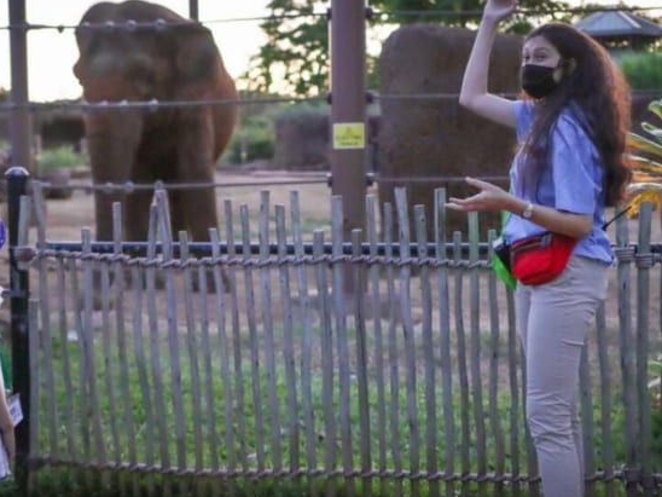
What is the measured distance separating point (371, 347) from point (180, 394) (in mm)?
3184

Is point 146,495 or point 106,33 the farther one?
point 106,33

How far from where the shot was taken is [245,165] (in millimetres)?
27598

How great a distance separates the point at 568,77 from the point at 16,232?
7.53 feet

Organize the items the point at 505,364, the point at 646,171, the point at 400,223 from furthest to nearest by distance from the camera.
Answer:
the point at 505,364
the point at 646,171
the point at 400,223

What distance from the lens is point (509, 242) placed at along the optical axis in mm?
3793

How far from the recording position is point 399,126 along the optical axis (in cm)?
1110

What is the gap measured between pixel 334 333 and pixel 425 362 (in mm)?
581

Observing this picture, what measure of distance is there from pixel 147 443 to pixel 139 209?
22.1 ft

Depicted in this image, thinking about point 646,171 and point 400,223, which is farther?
point 646,171

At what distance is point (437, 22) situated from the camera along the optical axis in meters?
15.9

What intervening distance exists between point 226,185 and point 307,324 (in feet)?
11.9

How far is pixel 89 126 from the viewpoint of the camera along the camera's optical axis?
10.4 meters

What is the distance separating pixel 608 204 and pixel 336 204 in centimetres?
122

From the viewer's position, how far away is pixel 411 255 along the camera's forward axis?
479 centimetres

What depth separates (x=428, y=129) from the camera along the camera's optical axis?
36.4 ft

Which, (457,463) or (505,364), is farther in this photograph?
(505,364)

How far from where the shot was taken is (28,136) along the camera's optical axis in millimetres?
9686

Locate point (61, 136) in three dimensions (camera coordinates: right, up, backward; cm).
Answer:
(-674, 281, -3152)

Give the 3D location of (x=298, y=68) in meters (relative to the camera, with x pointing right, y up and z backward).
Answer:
(-0.51, 2.86, -20.13)

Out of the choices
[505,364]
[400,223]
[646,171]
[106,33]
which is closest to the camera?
[400,223]

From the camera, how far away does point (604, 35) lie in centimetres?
1486

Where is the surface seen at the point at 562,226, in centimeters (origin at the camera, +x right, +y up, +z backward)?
(64, 6, -353)
